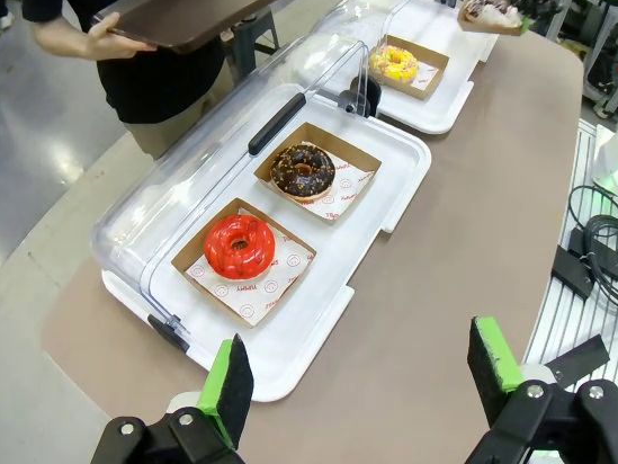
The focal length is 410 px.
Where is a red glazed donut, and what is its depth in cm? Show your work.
Location: (240, 242)
Edges: (205, 247), (274, 247)
Apparent span = 274 - 205 = 69 px
Actual span ≈ 8.8 cm
Distance from the camera = focal length * actual span / apparent span = 410 * 8.8 / 69 = 52.3 cm
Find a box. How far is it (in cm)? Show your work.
Location: (342, 194)
Edges: (277, 147), (361, 195)
Apparent span = sqrt((361 - 277)^2 + (195 - 147)^2) = 97 px
Actual span ≈ 14.5 cm
Distance from the camera = focal length * actual span / apparent span = 410 * 14.5 / 97 = 61.3 cm
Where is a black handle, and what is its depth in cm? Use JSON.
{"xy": [297, 101], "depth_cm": 42.1}
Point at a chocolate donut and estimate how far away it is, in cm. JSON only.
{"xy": [303, 169], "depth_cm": 58.6}
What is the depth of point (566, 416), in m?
0.082
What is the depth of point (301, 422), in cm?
43.6
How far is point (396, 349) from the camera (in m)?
0.486
